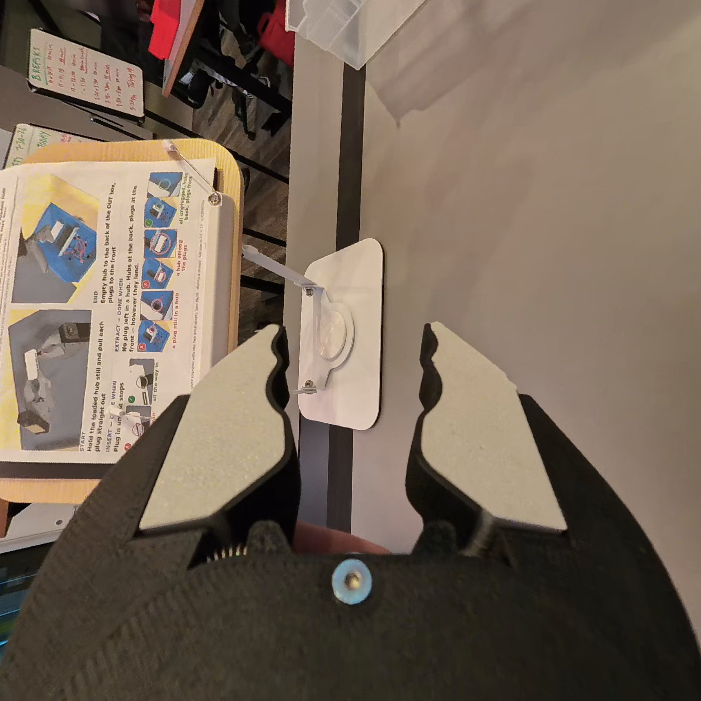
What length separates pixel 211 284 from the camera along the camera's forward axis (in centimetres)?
28.1

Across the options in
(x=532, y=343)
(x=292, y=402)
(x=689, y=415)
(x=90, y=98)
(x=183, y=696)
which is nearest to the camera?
(x=183, y=696)

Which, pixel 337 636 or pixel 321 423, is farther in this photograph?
pixel 321 423

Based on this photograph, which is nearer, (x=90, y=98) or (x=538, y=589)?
(x=538, y=589)

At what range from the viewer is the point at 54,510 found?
9.682 feet

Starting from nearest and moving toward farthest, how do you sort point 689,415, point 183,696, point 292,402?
point 183,696, point 689,415, point 292,402

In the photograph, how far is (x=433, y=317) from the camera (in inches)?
12.59

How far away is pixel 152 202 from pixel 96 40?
6.905 m

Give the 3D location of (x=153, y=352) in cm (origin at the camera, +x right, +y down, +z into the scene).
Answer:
(-17.6, 0.2, 29.5)

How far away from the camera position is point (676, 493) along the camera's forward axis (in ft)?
0.604

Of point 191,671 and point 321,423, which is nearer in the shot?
point 191,671

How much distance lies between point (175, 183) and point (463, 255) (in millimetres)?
275

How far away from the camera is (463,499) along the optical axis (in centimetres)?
6.3

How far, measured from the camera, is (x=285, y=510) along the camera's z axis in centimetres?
7.5

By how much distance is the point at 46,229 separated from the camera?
12.39 inches

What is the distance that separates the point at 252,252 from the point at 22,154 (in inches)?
50.46

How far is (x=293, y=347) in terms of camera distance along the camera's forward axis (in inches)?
20.25

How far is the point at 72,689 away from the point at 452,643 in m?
0.047

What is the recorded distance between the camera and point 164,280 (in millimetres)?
300

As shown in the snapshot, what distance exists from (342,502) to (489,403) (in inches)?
14.21

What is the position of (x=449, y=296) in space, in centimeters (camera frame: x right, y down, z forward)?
(9.3, -5.1, 30.8)

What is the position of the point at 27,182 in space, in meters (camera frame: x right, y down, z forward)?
(-0.313, -0.162, 0.323)

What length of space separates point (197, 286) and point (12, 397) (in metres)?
0.196
